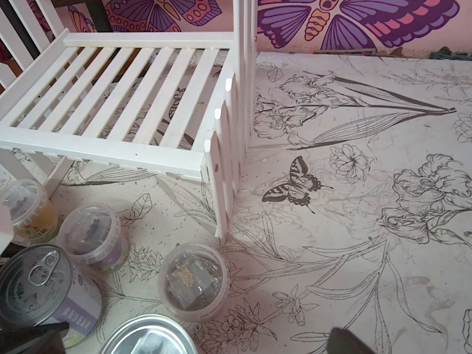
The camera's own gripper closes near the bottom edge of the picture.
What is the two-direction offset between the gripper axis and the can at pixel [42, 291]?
Go 5.5 inches left and 3.8 inches down.
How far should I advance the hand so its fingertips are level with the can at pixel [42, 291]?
Still 4.6 inches.
